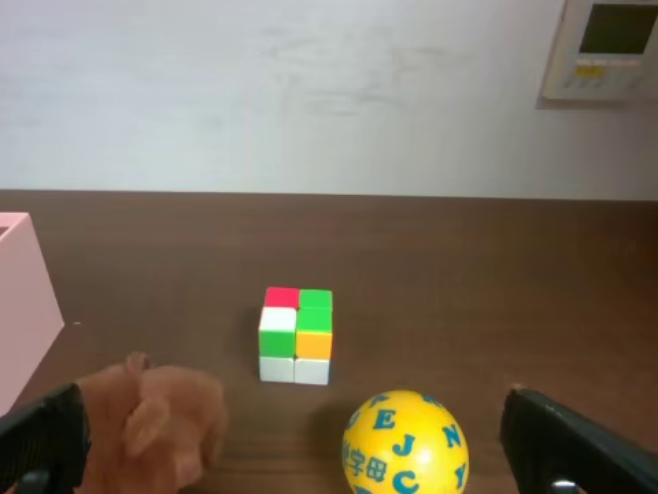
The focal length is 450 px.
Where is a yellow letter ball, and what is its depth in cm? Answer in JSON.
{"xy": [406, 442], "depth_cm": 21.1}
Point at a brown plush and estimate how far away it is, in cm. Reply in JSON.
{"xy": [162, 426], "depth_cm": 21.2}
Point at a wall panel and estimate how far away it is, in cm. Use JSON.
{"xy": [629, 50], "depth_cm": 50.6}
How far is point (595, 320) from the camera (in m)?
0.393
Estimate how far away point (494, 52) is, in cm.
51.8
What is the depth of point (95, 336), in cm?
35.5
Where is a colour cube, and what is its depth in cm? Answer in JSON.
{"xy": [296, 334], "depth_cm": 29.4}
